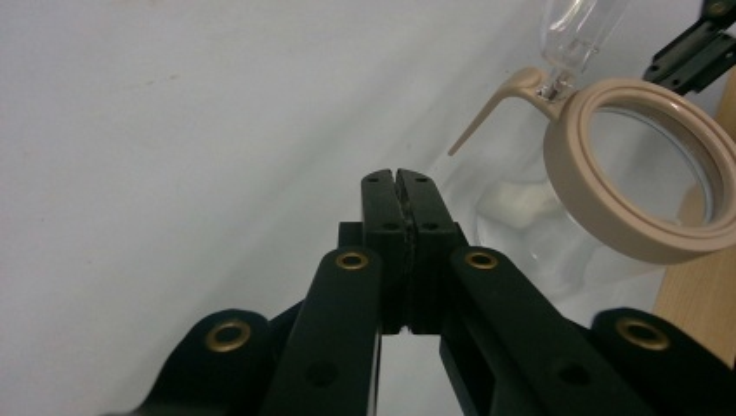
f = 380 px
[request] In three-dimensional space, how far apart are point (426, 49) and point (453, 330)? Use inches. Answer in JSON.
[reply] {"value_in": 10.2}
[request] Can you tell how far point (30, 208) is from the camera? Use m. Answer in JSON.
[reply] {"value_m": 0.187}
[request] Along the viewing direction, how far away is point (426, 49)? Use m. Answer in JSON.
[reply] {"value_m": 0.289}
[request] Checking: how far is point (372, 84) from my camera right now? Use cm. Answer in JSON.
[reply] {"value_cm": 26.5}
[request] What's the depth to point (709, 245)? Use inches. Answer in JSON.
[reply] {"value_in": 5.1}
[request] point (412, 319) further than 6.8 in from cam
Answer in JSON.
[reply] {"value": false}
